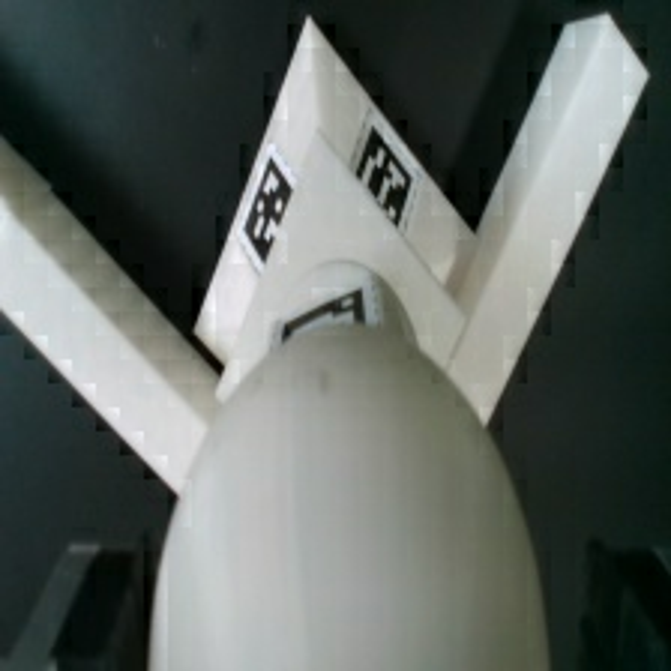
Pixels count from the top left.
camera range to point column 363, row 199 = 137 mm
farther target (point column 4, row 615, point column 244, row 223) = point column 4, row 615
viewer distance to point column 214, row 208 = 198 mm
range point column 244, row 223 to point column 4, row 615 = 162 mm
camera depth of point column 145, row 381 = 178 mm
